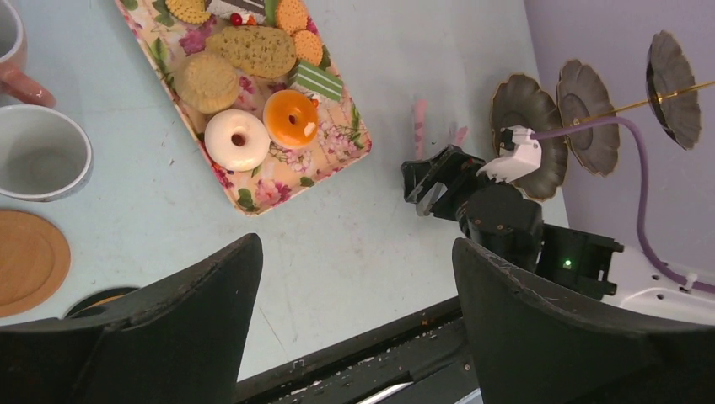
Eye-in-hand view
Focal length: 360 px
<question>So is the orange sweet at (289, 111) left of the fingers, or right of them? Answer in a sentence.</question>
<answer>For alignment with the orange sweet at (289, 111), the direction of travel is left.</answer>
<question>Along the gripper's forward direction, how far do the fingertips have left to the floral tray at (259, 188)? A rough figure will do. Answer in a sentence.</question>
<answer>The approach-axis offset between the TCP and the floral tray at (259, 188) is 205mm.</answer>
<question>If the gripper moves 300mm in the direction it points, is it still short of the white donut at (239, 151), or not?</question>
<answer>no</answer>
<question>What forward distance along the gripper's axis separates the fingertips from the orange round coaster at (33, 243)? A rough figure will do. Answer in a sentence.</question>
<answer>The remaining forward travel before the fingers are even with the orange round coaster at (33, 243) is 91mm.</answer>
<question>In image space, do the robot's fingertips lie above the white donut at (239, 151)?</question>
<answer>No.</answer>
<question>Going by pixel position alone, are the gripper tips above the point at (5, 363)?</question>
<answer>Yes.</answer>
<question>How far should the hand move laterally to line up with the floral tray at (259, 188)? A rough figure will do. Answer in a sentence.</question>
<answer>In the left-right direction, the floral tray at (259, 188) is displaced from the claw by 116mm to the left.</answer>
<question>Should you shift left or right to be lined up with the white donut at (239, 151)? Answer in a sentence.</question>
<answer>Aligning the TCP with the white donut at (239, 151) requires a shift to the left.</answer>
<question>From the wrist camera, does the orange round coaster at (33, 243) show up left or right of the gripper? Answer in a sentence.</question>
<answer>Relative to the gripper, the orange round coaster at (33, 243) is on the left.</answer>
